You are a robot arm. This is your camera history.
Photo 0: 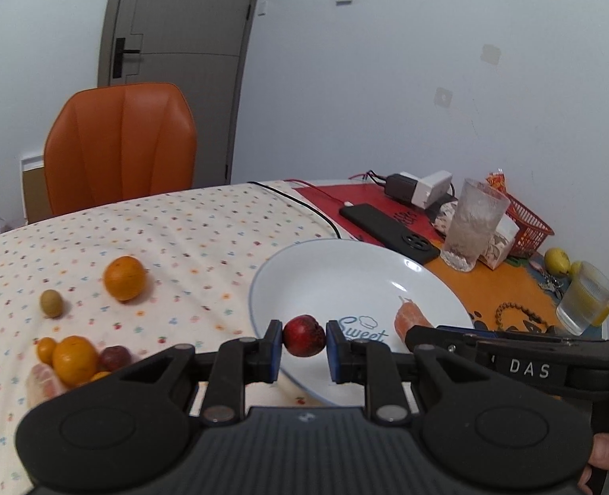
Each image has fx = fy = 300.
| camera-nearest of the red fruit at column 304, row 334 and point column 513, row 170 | the red fruit at column 304, row 334 |
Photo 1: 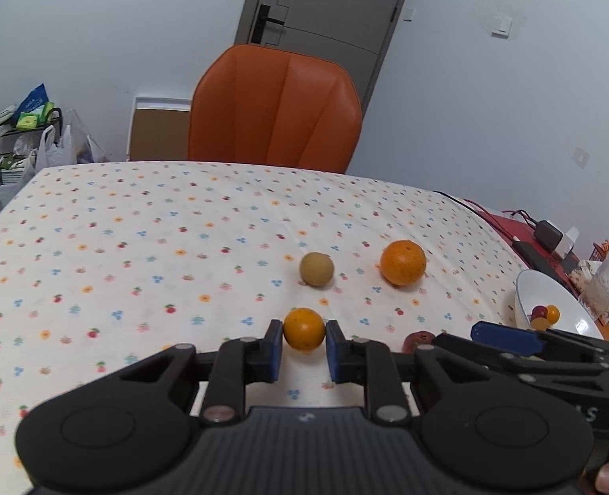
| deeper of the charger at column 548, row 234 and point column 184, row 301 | the charger at column 548, row 234 |
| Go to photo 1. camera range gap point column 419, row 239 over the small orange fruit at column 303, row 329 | 0.20 m |
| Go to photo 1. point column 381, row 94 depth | 1.61 m |
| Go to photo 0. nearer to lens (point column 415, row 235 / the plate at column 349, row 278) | the plate at column 349, row 278 |
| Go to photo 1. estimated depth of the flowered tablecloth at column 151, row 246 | 0.22 m |
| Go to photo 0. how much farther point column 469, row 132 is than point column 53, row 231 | 0.37 m |
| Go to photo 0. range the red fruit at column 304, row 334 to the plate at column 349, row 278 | 0.19 m |
